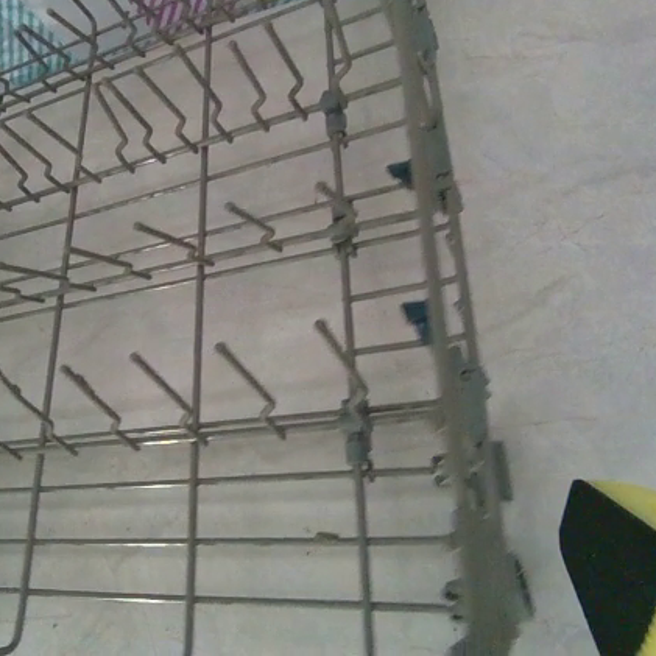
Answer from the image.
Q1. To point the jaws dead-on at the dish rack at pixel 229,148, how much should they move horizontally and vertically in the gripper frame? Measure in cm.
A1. Left 1.9 cm, then down 3.5 cm

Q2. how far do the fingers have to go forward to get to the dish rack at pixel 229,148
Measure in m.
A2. 0.369 m

